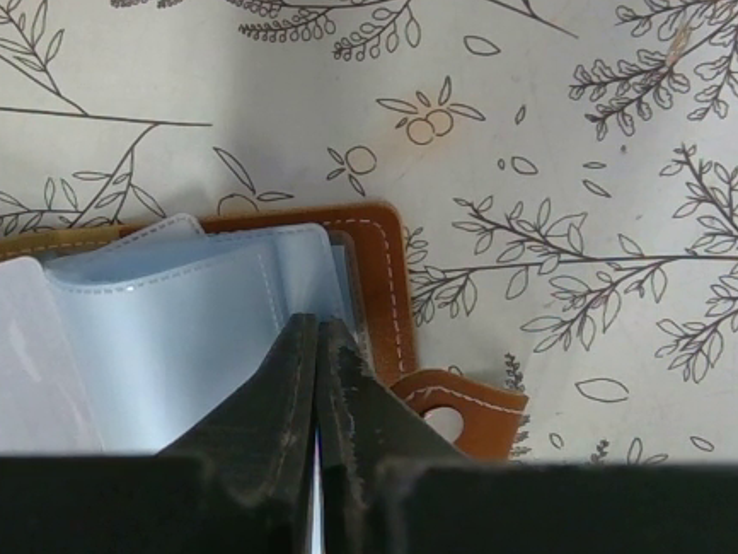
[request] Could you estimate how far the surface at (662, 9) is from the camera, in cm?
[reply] 12.8 centimetres
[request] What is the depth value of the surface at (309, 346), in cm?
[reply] 12.3 centimetres
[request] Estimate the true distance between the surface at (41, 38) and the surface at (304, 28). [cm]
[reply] 5.3 centimetres
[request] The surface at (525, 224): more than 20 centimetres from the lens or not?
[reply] no
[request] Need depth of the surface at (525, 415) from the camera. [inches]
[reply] 6.3 inches
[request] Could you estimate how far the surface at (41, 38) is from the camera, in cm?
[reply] 13.9 centimetres
